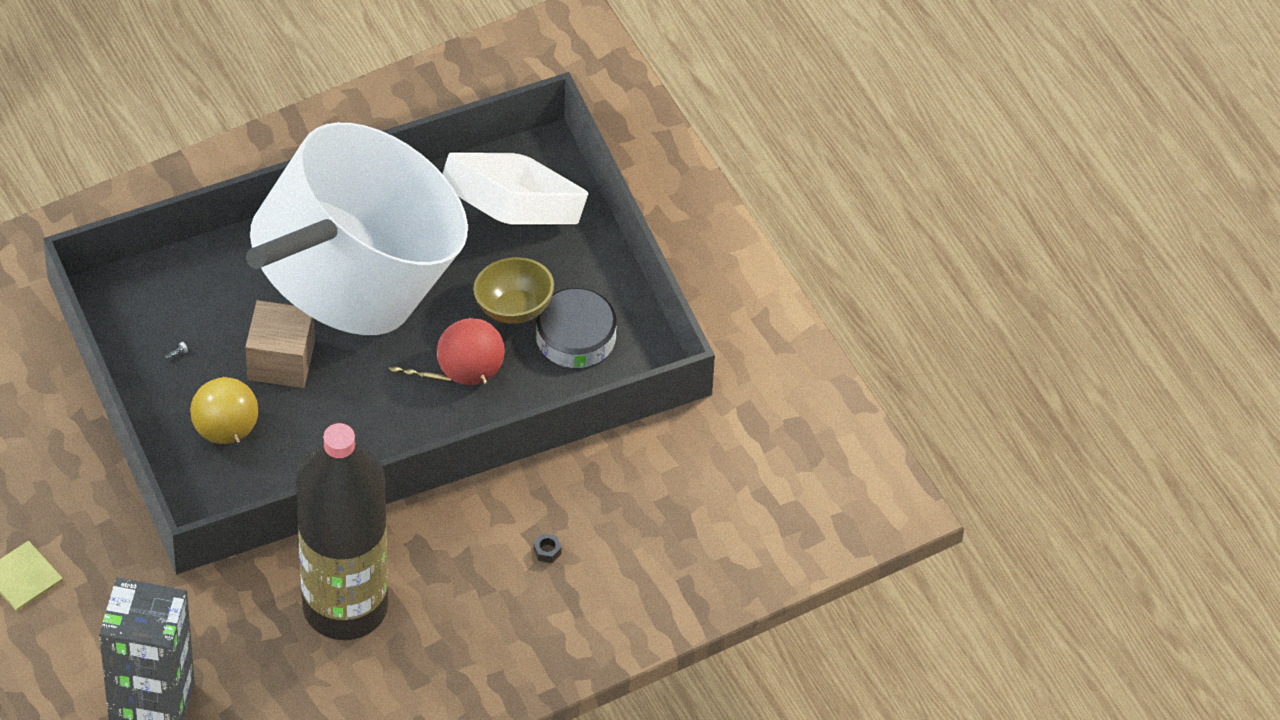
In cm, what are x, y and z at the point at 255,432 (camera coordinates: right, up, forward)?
(-40.2, -7.6, 545.2)

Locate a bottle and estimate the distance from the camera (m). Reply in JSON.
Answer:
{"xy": [342, 537], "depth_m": 5.154}

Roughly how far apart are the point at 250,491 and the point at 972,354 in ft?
4.020

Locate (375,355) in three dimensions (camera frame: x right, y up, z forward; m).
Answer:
(-0.280, 0.005, 5.511)

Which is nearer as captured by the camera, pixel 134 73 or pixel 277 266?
pixel 277 266

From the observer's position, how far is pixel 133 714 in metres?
5.219

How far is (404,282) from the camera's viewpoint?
541.1cm

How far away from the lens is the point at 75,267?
18.206 feet

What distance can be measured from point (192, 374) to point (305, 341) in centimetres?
13.5

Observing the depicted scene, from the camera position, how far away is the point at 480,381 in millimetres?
5468

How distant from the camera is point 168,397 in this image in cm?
547.4

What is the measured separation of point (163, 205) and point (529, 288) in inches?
15.66

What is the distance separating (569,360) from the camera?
5493 mm

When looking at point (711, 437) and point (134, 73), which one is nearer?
point (711, 437)

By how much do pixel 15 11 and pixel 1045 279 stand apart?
1.343m

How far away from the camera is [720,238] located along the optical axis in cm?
561.3

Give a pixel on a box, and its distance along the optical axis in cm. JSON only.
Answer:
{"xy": [147, 652], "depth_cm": 511.1}

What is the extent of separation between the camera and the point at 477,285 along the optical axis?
5506mm
